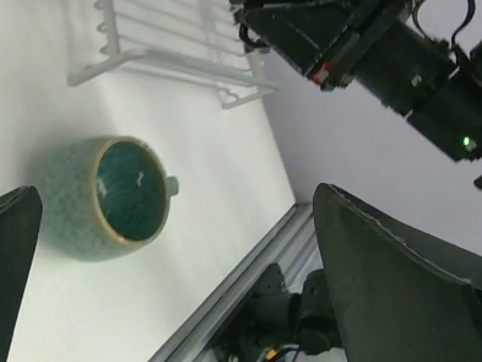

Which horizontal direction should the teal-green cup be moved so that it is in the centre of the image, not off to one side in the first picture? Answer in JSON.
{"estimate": "right"}
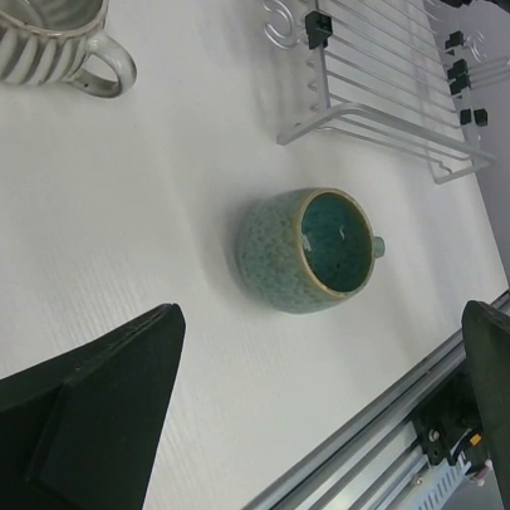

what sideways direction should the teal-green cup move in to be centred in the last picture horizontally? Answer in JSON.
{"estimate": "left"}
